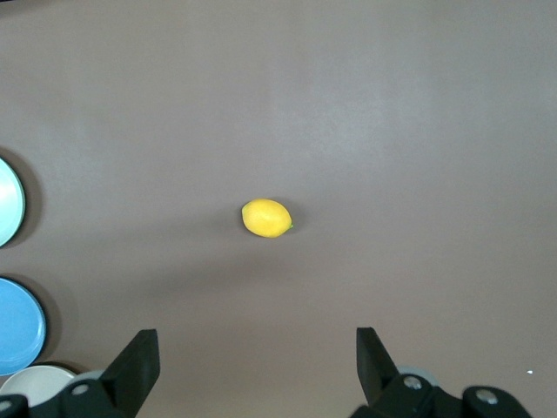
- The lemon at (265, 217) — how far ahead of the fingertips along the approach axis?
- ~39.7 centimeters
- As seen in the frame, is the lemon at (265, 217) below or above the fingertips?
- above
